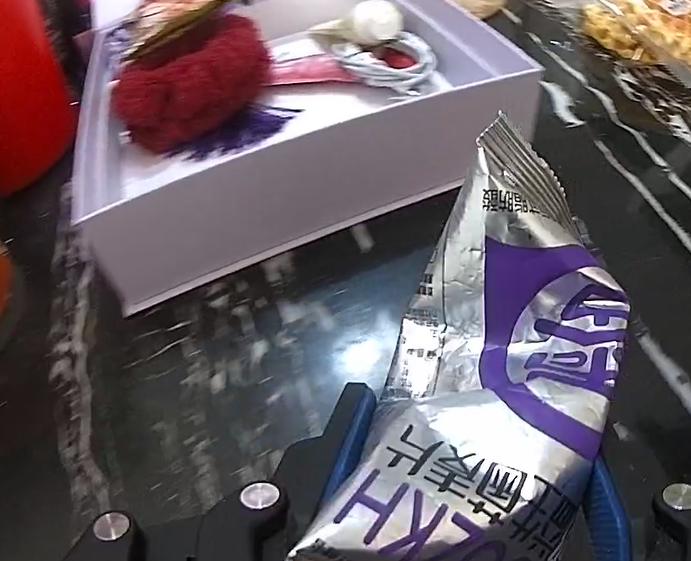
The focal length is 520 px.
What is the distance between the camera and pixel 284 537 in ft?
0.25

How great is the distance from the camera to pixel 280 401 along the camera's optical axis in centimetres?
19.5

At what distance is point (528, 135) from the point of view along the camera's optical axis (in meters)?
0.25

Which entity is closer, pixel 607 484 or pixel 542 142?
pixel 607 484

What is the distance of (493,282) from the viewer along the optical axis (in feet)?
0.36

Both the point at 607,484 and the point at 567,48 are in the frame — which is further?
the point at 567,48

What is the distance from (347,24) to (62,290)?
0.23 meters

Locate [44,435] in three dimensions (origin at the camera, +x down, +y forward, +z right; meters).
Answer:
(0.068, 0.196, -0.139)

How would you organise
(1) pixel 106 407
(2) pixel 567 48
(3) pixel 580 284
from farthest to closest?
(2) pixel 567 48 → (1) pixel 106 407 → (3) pixel 580 284

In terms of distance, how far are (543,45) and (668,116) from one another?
0.12 m

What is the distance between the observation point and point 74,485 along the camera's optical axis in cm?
18.1

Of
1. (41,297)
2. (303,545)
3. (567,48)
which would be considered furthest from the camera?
(567,48)

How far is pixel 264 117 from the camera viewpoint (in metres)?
0.30

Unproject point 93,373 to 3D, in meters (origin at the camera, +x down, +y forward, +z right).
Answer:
(0.042, 0.213, -0.117)

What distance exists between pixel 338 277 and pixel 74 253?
0.15 meters

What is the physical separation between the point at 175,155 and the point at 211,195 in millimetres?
109

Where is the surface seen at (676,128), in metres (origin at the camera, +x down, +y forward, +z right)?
(-0.100, 0.272, 0.209)

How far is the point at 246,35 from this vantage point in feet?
0.93

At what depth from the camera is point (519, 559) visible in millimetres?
77

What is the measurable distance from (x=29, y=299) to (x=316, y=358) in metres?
0.17

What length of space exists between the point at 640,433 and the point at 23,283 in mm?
312

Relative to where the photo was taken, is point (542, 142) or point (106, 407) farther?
point (542, 142)

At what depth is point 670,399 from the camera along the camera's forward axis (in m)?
0.17
